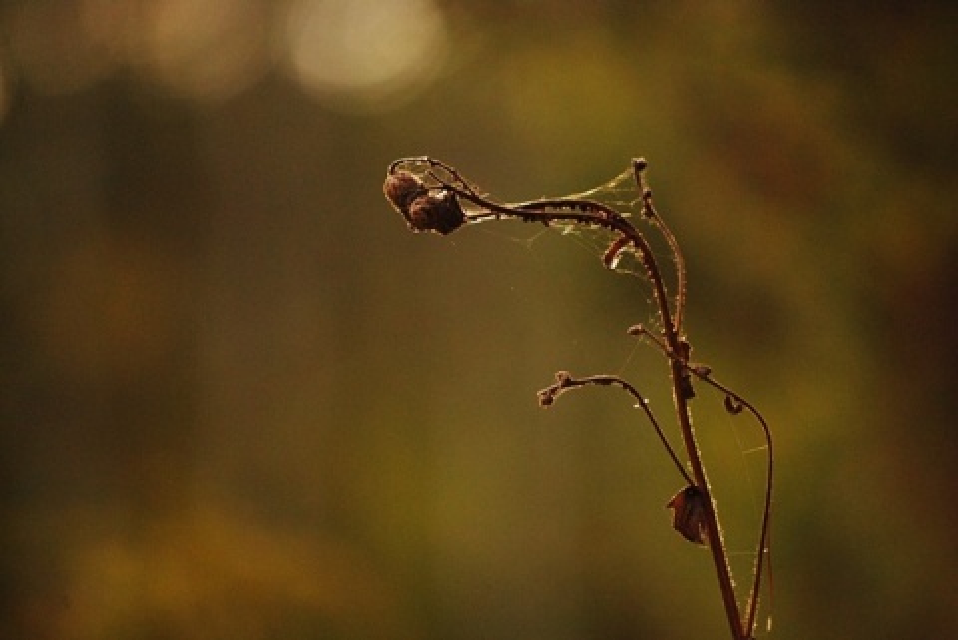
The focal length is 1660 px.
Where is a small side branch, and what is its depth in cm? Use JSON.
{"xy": [611, 381], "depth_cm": 30.5}
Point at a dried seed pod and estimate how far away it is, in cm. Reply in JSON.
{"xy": [689, 515], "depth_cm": 29.7}
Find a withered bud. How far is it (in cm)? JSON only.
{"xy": [436, 214], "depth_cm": 29.3}
